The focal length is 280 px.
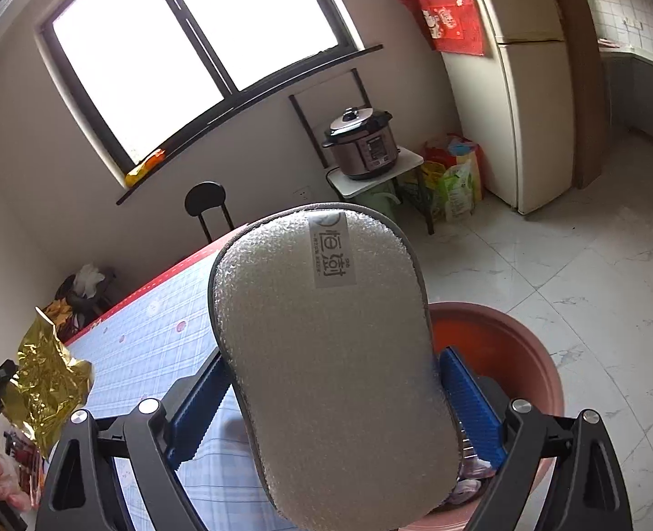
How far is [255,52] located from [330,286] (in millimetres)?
1529

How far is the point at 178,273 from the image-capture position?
617 mm

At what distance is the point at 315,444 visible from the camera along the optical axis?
0.086 m

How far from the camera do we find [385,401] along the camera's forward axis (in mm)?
92

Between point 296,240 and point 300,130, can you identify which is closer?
point 296,240

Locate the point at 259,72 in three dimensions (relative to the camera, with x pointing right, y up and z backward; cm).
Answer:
(-35.5, 100.1, -117.3)

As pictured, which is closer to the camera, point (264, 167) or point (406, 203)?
point (264, 167)

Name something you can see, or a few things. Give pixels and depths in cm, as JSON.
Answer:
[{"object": "red-brown basin", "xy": [517, 355], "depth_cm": 24.2}]

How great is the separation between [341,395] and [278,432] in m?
0.027

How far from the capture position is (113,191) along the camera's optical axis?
3.759ft

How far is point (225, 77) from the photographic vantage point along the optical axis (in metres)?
1.114

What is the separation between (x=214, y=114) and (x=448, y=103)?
1.293 meters

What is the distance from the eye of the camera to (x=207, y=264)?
0.565 meters

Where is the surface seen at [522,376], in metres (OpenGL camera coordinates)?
(0.215, -0.121, -0.234)

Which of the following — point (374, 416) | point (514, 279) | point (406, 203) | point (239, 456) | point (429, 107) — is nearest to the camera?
point (374, 416)

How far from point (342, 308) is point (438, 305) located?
23.9 cm

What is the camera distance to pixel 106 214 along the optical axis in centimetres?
119.1

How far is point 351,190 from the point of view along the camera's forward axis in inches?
44.59
